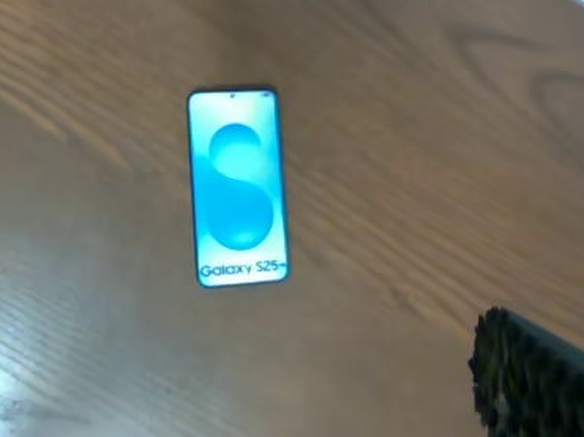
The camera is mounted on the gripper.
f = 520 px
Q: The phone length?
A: It's 15.8 cm long.
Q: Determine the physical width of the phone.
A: I'd put it at 7.7 cm.
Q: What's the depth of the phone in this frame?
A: The phone sits about 41.9 cm away.
